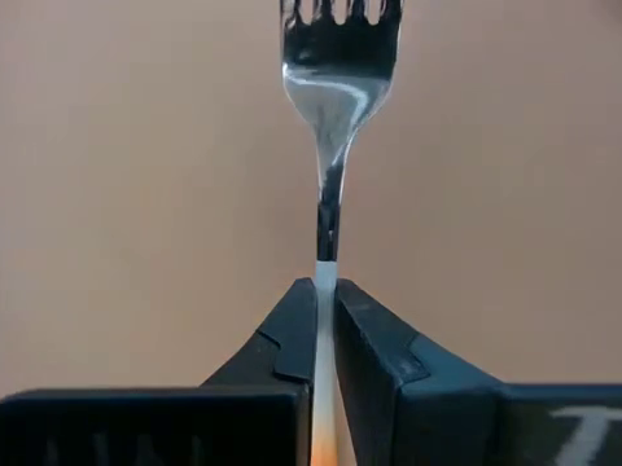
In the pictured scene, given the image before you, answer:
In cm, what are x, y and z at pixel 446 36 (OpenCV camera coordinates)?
(3.4, -4.9, 10.6)

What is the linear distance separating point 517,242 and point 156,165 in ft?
0.38

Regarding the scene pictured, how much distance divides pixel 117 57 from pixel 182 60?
1.15 inches

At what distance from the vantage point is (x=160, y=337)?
15.1cm

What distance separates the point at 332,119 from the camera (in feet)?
0.30

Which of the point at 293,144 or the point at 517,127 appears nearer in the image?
the point at 517,127

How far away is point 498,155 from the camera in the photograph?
0.343 feet

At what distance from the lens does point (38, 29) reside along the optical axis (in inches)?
6.29

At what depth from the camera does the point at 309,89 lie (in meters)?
0.09

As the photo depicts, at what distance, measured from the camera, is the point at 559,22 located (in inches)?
3.82

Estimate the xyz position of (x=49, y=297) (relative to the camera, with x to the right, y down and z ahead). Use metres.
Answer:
(-0.110, 0.027, 0.172)

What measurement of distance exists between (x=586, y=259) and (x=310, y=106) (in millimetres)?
73

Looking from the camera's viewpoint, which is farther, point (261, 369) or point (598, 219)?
point (598, 219)

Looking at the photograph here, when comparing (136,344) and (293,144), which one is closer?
(293,144)

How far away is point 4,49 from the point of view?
0.553 ft

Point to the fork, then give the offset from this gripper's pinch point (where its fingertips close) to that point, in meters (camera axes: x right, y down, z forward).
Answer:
[332, 117], offset (-0.001, -0.043, -0.017)

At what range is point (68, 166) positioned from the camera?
0.16 metres

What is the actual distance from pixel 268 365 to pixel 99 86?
135 mm
